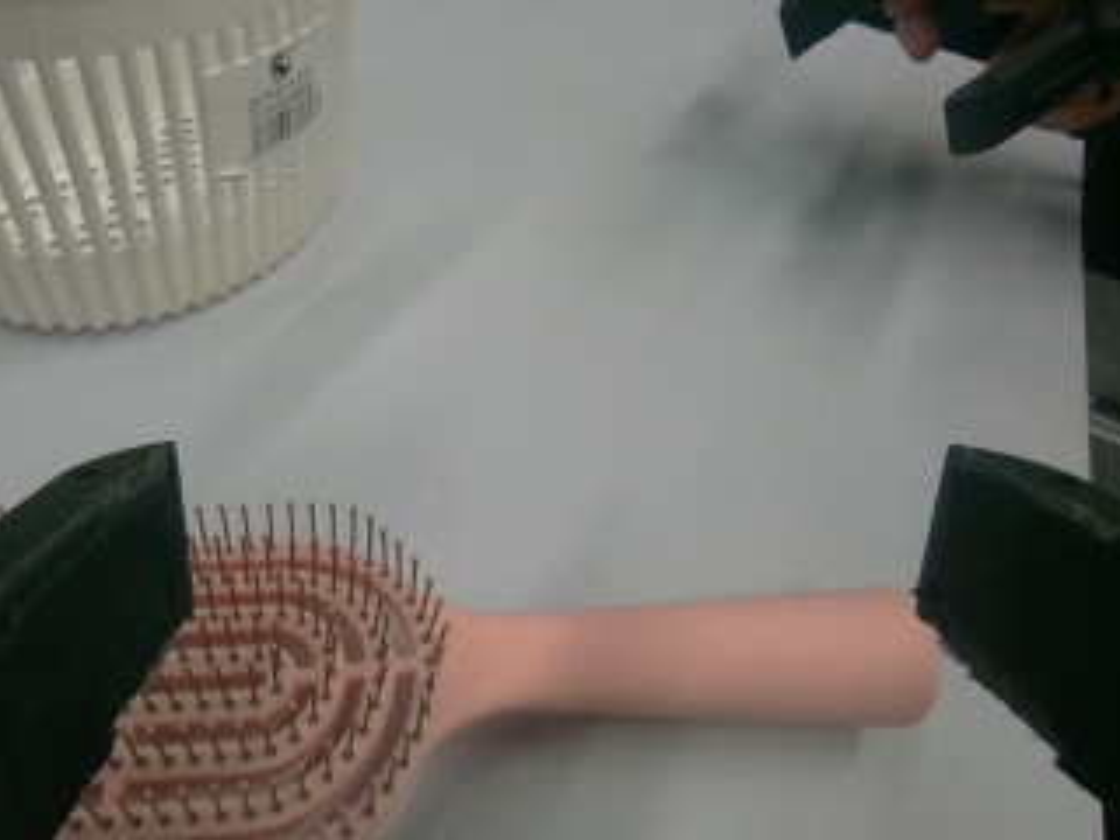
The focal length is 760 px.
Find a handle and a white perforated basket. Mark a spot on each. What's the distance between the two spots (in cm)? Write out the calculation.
Handle: at (824, 659), depth ≈ 16.0 cm
White perforated basket: at (82, 148), depth ≈ 17.5 cm
Gap in the image plane ≈ 20.1 cm
Depth gap = 17.5 − 16.0 = 1.5 cm
Distance = √(gap in the image plane² + depth gap²) = √(20.1² + 1.5²) = 20.2 cm
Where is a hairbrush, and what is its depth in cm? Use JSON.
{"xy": [323, 673], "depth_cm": 15.4}
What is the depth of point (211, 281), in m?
0.226
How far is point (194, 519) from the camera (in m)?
0.190
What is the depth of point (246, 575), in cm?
16.8
